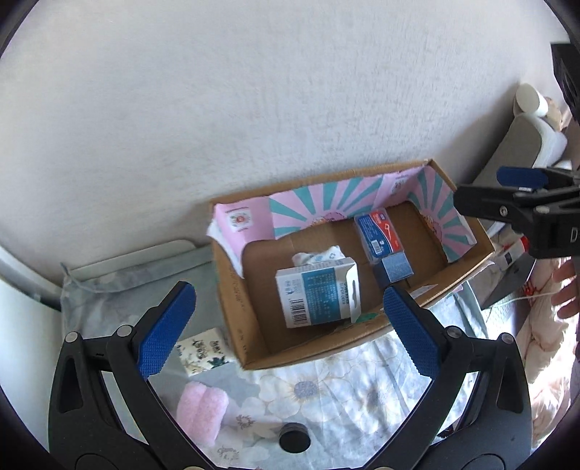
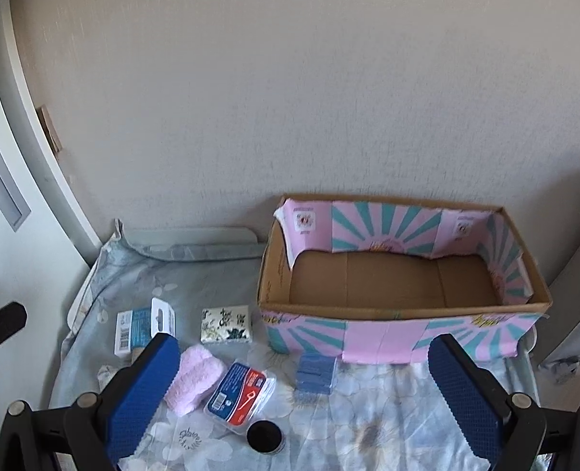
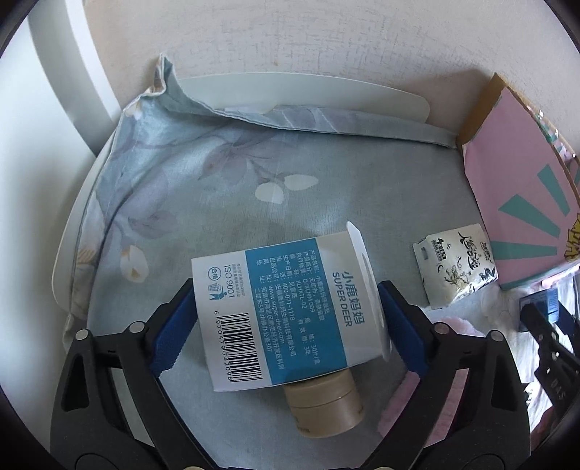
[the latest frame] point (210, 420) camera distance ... 90 mm.
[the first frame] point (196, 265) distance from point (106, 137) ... 221 mm.
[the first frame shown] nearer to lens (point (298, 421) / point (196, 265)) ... Point (298, 421).
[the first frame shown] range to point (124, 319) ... 258 mm.
